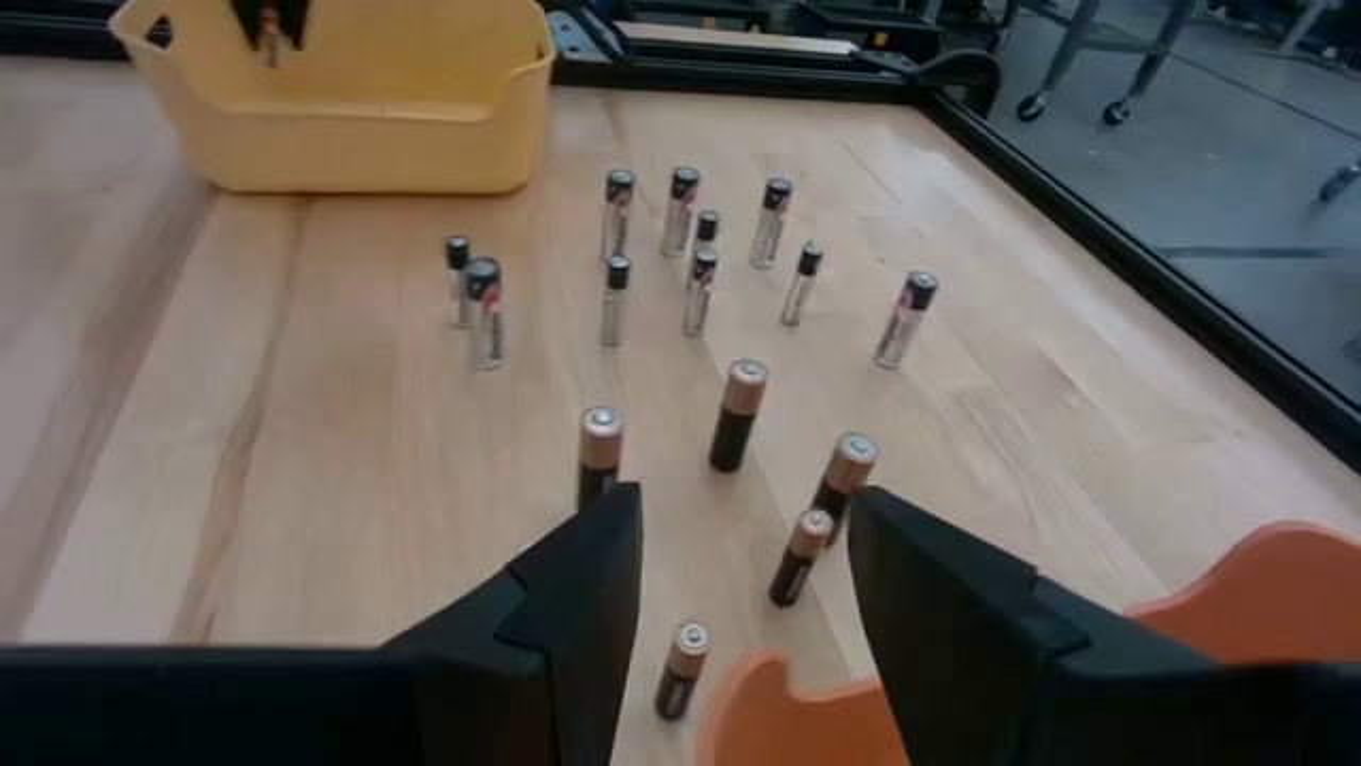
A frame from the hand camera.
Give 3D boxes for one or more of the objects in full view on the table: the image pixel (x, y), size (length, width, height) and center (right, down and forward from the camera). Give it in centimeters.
- copper-top black battery: [747, 379], [1.3, 0.9, 4.7], [2.0, 1.4, 24.8] cm

